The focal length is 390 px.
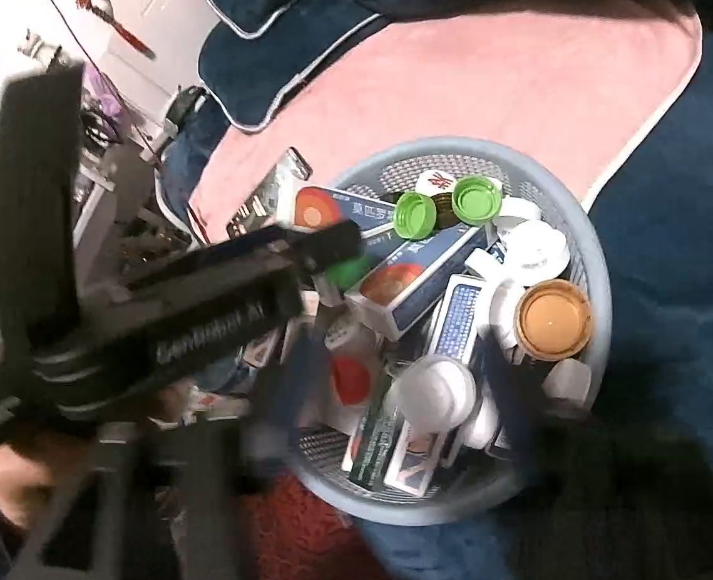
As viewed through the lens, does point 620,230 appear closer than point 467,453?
No

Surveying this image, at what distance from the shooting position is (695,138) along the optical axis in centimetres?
20.9

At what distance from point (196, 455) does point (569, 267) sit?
0.203 metres

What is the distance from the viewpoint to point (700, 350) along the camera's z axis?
0.557 feet

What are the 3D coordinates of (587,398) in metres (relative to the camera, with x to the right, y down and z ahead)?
(0.111, 0.056, 0.161)

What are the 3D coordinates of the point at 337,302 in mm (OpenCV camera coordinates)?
(-12, 7, 238)

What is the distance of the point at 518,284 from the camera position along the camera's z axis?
0.205 metres

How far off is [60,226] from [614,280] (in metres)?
0.300

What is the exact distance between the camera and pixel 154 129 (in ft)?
2.856

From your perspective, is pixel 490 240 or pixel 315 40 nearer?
pixel 490 240

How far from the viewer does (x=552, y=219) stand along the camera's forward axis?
0.205m

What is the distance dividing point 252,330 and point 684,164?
0.320 meters

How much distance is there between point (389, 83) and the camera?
1.542ft

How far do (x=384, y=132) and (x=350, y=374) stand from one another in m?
0.311

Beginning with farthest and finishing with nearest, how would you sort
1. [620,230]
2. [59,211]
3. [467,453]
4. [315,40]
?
[315,40] > [620,230] > [467,453] > [59,211]

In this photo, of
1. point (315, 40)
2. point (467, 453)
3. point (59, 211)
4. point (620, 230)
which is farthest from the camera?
point (315, 40)

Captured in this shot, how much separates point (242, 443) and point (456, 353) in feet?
0.495

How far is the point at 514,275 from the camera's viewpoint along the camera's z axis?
208mm

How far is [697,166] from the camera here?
7.97 inches

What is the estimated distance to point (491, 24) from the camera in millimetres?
404

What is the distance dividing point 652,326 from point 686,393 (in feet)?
0.172

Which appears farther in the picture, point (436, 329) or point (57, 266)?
point (436, 329)

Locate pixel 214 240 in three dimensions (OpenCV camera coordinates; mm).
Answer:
(-232, -76, 598)
